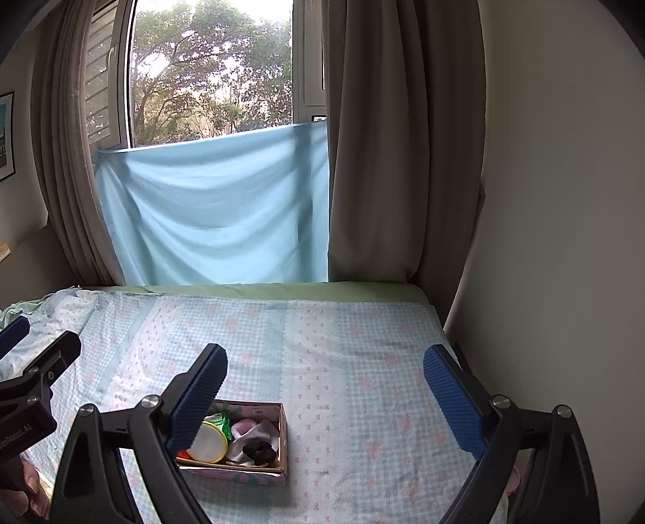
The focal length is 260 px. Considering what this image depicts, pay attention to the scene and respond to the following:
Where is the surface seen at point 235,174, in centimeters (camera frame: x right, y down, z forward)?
(-37.5, -38.3, 102.7)

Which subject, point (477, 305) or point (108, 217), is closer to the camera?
point (477, 305)

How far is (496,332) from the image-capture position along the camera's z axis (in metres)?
0.69

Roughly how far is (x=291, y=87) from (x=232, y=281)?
981 mm

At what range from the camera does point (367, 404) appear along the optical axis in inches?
22.99

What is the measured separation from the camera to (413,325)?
0.81 meters

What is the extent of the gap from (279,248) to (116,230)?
3.138 ft

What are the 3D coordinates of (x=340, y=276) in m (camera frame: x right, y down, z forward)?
(0.076, 0.059, 1.074)

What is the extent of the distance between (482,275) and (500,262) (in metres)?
0.12

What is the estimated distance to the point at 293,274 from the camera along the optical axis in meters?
1.28

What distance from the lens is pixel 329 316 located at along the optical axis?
2.845ft

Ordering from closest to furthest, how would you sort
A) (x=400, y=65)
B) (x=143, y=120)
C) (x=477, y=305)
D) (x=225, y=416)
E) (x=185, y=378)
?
(x=185, y=378) → (x=225, y=416) → (x=400, y=65) → (x=477, y=305) → (x=143, y=120)

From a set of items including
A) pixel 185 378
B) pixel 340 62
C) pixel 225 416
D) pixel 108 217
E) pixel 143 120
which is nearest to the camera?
pixel 185 378

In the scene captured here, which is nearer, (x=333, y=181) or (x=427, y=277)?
(x=333, y=181)

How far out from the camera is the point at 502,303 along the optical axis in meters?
0.68

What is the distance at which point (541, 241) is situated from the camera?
0.50 metres

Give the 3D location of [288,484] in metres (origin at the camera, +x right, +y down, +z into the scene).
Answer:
(-0.075, 0.484, 0.405)

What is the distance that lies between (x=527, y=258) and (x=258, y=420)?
33.22 inches

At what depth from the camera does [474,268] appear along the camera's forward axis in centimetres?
85.9

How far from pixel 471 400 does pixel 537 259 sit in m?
0.70

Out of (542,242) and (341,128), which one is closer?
(542,242)

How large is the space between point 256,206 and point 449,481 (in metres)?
1.19

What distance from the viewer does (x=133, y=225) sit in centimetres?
110.9
